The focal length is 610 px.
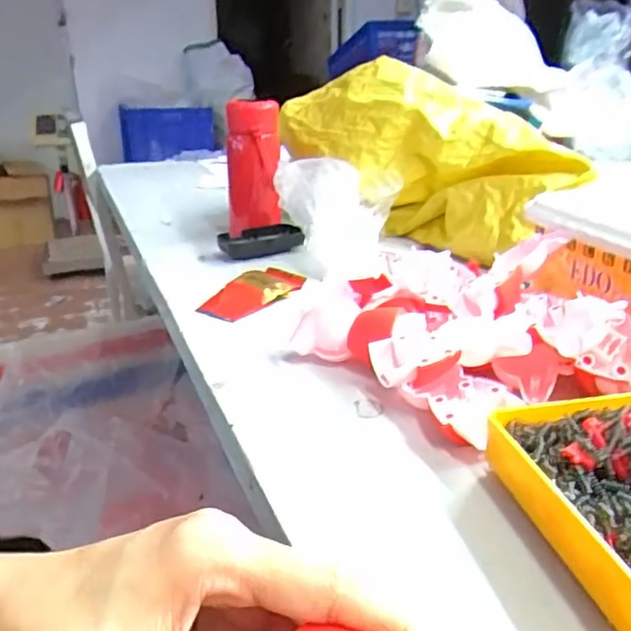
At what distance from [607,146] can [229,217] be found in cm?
98.5

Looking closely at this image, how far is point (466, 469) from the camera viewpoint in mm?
375

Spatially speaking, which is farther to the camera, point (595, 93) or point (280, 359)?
point (595, 93)

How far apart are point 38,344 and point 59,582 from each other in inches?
49.52

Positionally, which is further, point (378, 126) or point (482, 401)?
point (378, 126)

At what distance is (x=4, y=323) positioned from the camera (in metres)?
2.482

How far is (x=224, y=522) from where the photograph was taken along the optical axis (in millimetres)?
190

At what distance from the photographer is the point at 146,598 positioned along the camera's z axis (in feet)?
0.580

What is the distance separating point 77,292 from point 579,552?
277.7cm

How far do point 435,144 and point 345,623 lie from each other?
0.685m

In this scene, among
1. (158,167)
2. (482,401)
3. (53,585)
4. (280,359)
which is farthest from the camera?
(158,167)

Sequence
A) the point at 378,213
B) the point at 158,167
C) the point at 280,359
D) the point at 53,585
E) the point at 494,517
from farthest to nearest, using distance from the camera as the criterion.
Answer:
the point at 158,167 → the point at 378,213 → the point at 280,359 → the point at 494,517 → the point at 53,585

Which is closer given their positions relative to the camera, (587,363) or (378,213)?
(587,363)

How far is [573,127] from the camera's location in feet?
4.700

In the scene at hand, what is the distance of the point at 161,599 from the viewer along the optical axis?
177 millimetres

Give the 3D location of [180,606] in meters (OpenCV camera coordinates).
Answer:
(-0.039, 0.085, 0.177)

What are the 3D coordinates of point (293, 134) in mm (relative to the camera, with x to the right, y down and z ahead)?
(-31, -252, 847)

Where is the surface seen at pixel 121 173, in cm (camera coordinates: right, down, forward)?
(-42.0, -30.8, 131.8)

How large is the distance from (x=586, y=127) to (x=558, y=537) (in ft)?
4.452

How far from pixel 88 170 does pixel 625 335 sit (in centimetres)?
119.4

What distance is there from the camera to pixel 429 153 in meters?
0.780

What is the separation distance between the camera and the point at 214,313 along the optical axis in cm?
60.0

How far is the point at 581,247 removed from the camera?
0.502 metres
